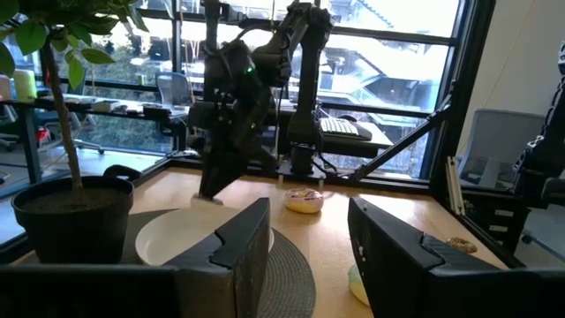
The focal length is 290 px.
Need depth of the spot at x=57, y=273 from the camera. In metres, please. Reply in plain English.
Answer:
That's 0.03 m.
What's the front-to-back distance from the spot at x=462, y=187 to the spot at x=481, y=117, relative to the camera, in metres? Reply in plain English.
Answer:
The gap is 1.08 m.
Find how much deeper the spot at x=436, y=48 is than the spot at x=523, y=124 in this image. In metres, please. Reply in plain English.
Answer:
Something like 1.10 m.
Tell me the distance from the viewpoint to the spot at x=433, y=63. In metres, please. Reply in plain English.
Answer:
Maybe 2.87 m.
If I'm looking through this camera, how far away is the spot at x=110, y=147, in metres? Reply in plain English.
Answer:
The spot at x=110, y=147 sits about 4.18 m away.
